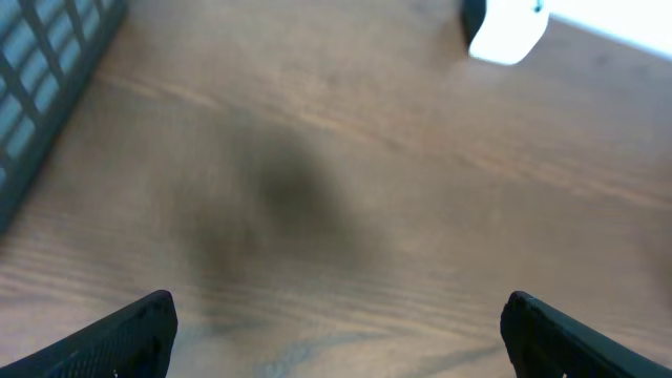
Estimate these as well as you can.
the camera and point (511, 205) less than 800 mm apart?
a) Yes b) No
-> a) Yes
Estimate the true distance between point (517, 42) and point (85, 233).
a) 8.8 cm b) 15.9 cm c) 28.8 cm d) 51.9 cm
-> d) 51.9 cm
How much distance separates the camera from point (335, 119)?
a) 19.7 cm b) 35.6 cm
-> b) 35.6 cm
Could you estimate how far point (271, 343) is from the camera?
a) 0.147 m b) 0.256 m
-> b) 0.256 m
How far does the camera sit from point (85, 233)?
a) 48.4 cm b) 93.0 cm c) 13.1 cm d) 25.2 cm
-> d) 25.2 cm
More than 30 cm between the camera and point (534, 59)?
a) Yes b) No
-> a) Yes
